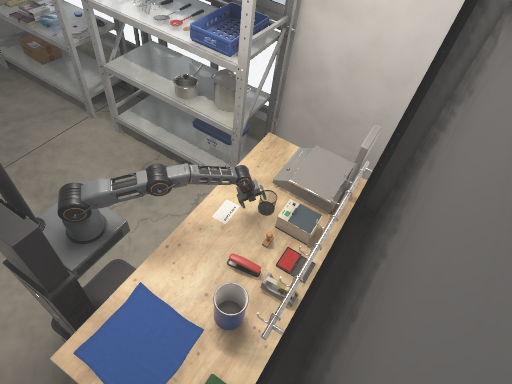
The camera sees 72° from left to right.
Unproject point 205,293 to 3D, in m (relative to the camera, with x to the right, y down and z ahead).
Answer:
(-0.202, 0.407, 1.406)

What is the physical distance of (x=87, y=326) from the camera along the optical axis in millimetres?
1279

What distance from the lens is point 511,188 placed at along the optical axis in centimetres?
46.3

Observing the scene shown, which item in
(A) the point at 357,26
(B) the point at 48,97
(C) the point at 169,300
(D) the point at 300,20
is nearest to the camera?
(C) the point at 169,300

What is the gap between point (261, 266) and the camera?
1510 millimetres

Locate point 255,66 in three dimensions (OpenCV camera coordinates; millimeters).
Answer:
(-4, -978, 2734)

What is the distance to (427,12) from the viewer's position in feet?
6.105

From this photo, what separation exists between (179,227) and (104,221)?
31.4cm

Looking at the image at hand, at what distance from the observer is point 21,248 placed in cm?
104.2

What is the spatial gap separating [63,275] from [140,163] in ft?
6.065

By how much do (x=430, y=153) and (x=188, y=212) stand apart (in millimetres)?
1795

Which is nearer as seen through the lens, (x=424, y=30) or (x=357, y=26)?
(x=424, y=30)

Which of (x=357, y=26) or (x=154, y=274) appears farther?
(x=357, y=26)

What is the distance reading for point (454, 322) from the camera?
0.415 meters

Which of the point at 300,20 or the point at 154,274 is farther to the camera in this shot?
the point at 300,20

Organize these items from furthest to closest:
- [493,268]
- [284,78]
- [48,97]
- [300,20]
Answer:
[48,97], [284,78], [300,20], [493,268]

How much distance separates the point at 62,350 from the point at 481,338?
131.8 centimetres

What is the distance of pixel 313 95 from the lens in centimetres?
255.9

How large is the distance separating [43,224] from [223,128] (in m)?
1.306

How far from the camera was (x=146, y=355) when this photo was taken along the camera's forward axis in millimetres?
1235

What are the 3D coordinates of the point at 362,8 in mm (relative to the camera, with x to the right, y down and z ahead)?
(612, -1055, 2017)

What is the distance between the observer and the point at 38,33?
2.890 meters

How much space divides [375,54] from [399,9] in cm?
27.8
